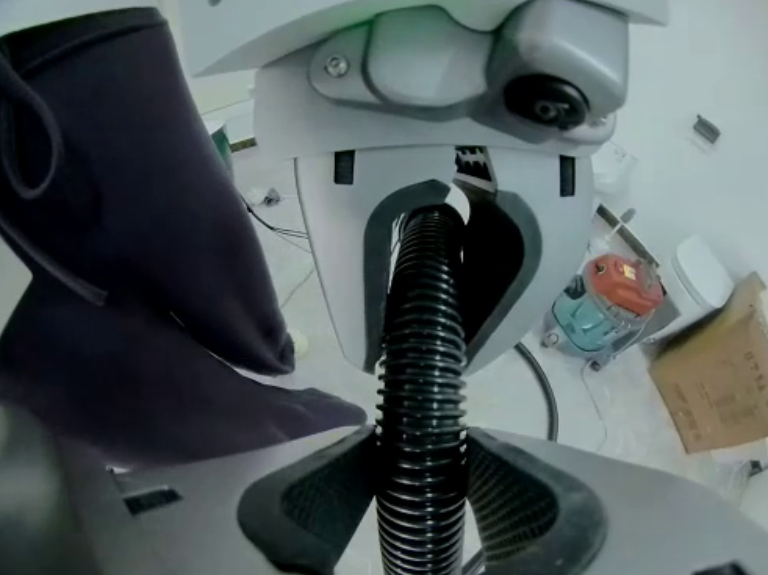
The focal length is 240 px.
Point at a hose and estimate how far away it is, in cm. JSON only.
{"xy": [421, 425], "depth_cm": 8.0}
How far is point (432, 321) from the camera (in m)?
0.090
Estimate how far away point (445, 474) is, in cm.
7.5
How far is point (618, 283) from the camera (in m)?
0.670
